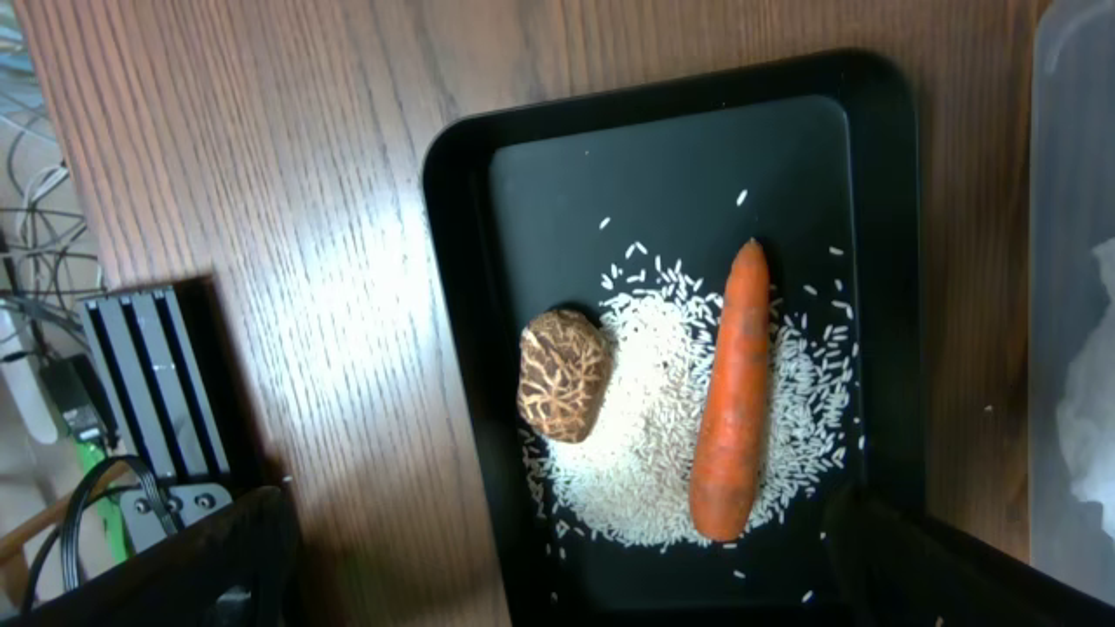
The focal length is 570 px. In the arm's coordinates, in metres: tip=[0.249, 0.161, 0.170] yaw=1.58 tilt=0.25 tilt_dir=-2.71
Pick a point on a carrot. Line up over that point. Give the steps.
Carrot: at (729, 441)
Spot straight below the gripper: (600, 303)
Gap right in the picture ≈ 0.059 m
Gap up in the picture ≈ -0.056 m
Picture right, in the arm's axes = (cos(yaw), sin(yaw)) = (cos(1.58), sin(1.58)) = (-0.009, 1.000)
Picture up, in the arm's axes = (-sin(yaw), cos(yaw)) = (-1.000, -0.009)
Move = gap right × picture right + gap up × picture up = 0.059 × (-0.009, 1.000) + (-0.056) × (-1.000, -0.009) = (0.055, 0.060) m
New position = tip + move = (0.249, 0.161) + (0.055, 0.060) = (0.304, 0.221) m
Distance to move = √(0.055² + 0.060²) = 0.081 m
Lined up before moving (within 0.02 m)? 0.081 ≥ 0.02, so no
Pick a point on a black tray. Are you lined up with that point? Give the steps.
Black tray: at (791, 131)
Spot straight below the gripper: (600, 303)
Gap right in the picture ≈ 0.079 m
Gap up in the picture ≈ 0.078 m
Picture right, in the arm's axes = (cos(yaw), sin(yaw)) = (cos(1.58), sin(1.58)) = (-0.009, 1.000)
Picture up, in the arm's axes = (-sin(yaw), cos(yaw)) = (-1.000, -0.009)
Move = gap right × picture right + gap up × picture up = 0.079 × (-0.009, 1.000) + 0.078 × (-1.000, -0.009) = (-0.079, 0.078) m
New position = tip + move = (0.249, 0.161) + (-0.079, 0.078) = (0.170, 0.239) m
Distance to move = √((-0.079)² + 0.078²) = 0.111 m
Lined up (within 0.02 m)? 0.111 ≥ 0.02, so no
